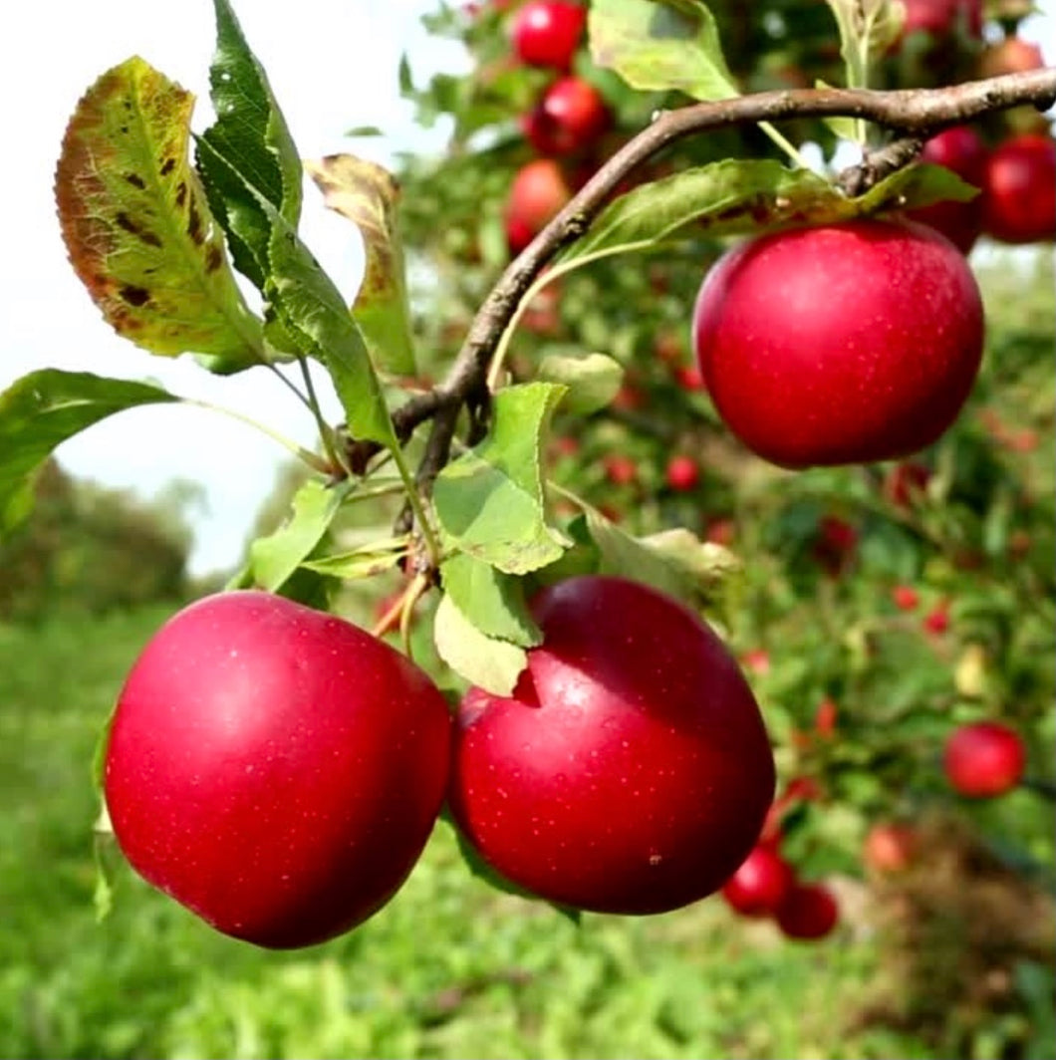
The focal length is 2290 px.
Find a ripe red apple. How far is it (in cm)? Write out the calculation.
Location: (274, 768)
Endpoints: (171, 619), (376, 909)
Apparent size = √((376 - 171)² + (909 - 619)²) = 355 px
Physical size ≈ 7.3 cm
Depth = focal length × physical size / apparent size = 2290 × 7.3 / 355 = 47.1 cm
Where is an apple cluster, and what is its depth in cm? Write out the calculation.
Location: (380, 750)
Endpoints: (104, 772), (772, 756)
Apparent size = √((772 - 104)² + (772 - 756)²) = 668 px
Physical size ≈ 14.1 cm
Depth = focal length × physical size / apparent size = 2290 × 14.1 / 668 = 48.3 cm
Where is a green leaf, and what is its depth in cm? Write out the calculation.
Location: (148, 224)
Endpoints: (100, 78), (212, 370)
Apparent size = √((212 - 100)² + (370 - 78)²) = 313 px
Physical size ≈ 6.4 cm
Depth = focal length × physical size / apparent size = 2290 × 6.4 / 313 = 46.8 cm
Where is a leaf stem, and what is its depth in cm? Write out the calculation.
Location: (269, 432)
Endpoints: (181, 397), (333, 468)
Apparent size = √((333 - 181)² + (468 - 397)²) = 168 px
Physical size ≈ 3.9 cm
Depth = focal length × physical size / apparent size = 2290 × 3.9 / 168 = 53.2 cm
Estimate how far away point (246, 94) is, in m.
0.450
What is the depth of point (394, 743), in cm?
47.3
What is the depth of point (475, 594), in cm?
47.7
